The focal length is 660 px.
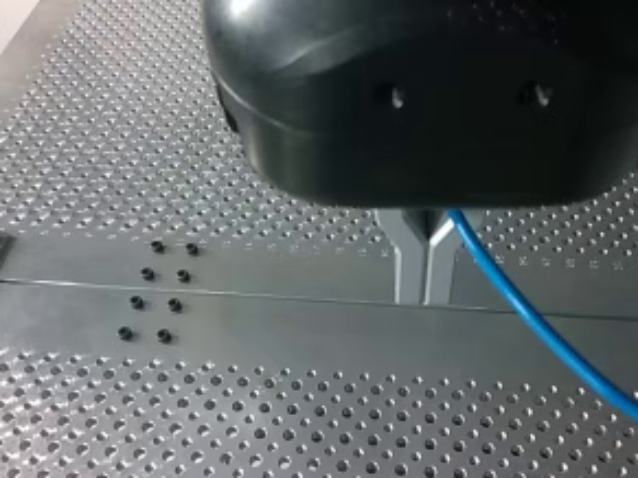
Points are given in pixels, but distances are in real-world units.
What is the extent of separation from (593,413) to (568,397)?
0.064 feet

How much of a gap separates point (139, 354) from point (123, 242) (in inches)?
4.74

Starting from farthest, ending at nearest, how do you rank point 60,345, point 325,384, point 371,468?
1. point 60,345
2. point 325,384
3. point 371,468

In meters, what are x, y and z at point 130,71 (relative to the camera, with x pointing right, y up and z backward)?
(-0.208, 0.186, -0.770)

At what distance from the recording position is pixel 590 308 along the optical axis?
526mm

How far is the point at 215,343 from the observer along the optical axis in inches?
20.57

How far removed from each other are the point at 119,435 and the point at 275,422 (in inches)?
4.25

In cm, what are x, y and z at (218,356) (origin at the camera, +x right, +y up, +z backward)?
(-7.7, -9.0, -51.4)

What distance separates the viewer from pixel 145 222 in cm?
61.3

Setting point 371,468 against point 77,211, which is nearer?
point 371,468

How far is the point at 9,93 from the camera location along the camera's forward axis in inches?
29.49

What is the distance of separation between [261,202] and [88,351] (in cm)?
19.8

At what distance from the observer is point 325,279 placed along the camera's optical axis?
0.559 meters

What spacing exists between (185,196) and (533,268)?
32.3 cm

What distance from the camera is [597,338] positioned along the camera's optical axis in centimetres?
50.7

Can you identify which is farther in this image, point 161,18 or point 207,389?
point 161,18

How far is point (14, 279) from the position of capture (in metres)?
0.575

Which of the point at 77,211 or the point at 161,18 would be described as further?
the point at 161,18

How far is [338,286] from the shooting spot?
554 mm

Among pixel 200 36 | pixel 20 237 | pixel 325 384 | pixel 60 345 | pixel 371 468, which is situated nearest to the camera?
pixel 371 468

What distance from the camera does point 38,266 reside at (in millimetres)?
583

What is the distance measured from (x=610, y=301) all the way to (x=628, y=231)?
0.085 metres

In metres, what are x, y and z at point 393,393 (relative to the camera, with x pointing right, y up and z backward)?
(0.055, -0.114, -0.485)
